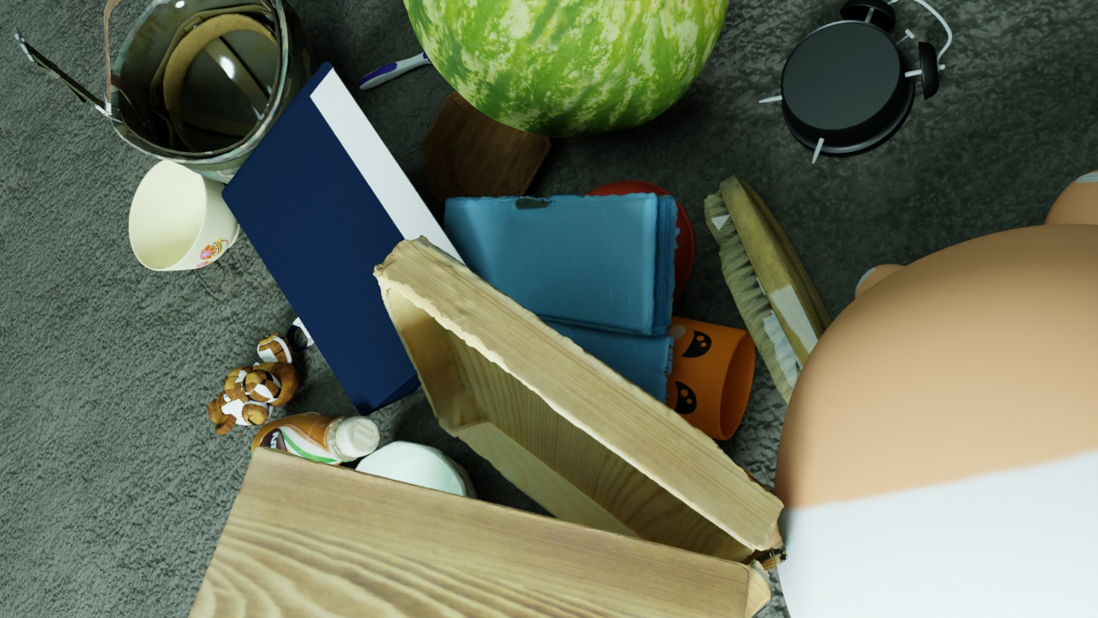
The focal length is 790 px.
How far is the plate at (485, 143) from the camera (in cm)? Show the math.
Endpoints: (425, 136), (529, 187)
Real size ≈ 10.2 cm
Size in pixels = √((529 − 425)² + (187 − 136)²) = 116 px
Depth = focal length × real size ÷ size in pixels = 790 × 10.2 ÷ 116 = 69.5 cm
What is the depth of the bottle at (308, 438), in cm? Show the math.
Endpoints: (255, 434), (379, 443)
Real size ≈ 11.0 cm
Size in pixels = √((379 − 255)² + (443 − 434)²) = 124 px
Depth = focal length × real size ÷ size in pixels = 790 × 11.0 ÷ 124 = 70.1 cm
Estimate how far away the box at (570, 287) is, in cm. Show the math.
Endpoints: (444, 231), (677, 231)
Real size ≈ 16.9 cm
Size in pixels = 677 − 444 = 233 px
Depth = focal length × real size ÷ size in pixels = 790 × 16.9 ÷ 233 = 57.3 cm
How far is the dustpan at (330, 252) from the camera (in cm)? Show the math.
Endpoints: (262, 139), (419, 384)
Real size ≈ 25.5 cm
Size in pixels = √((419 − 262)² + (384 − 139)²) = 291 px
Depth = focal length × real size ÷ size in pixels = 790 × 25.5 ÷ 291 = 69.2 cm
